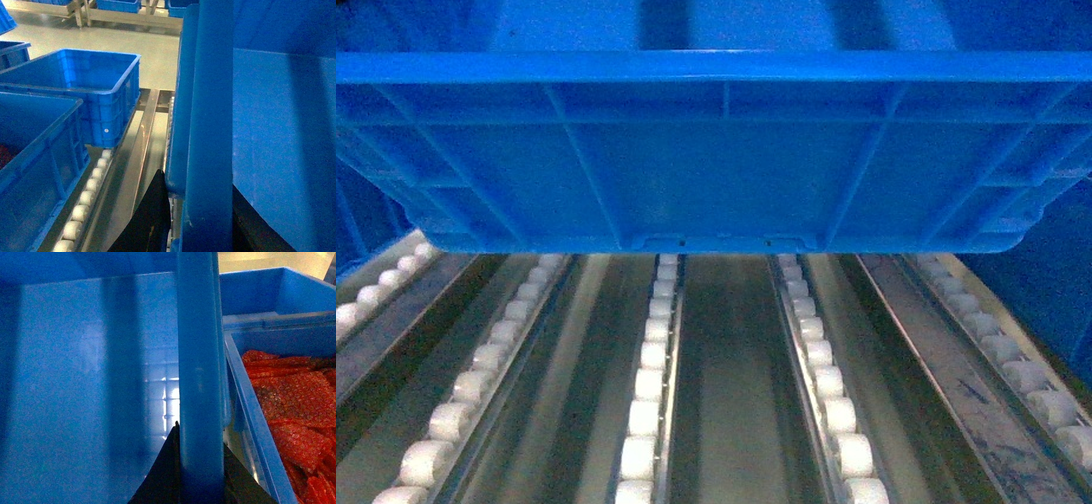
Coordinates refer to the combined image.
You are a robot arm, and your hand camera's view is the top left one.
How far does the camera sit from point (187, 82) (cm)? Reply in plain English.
Depth: 10.3 centimeters.
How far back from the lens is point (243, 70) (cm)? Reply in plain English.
Point (243, 70) sits about 26.8 centimeters away.
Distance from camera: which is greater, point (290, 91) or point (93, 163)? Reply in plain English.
Point (93, 163) is the farther one.
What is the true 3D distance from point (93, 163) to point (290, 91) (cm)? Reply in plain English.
approx 48.5 centimeters
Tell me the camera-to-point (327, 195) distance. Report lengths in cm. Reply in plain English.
I'd say 23.7 centimeters.
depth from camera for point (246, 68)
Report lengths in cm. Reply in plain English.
26.8 centimeters from the camera.
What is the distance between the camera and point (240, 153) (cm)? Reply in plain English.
Maybe 24.4 centimeters.
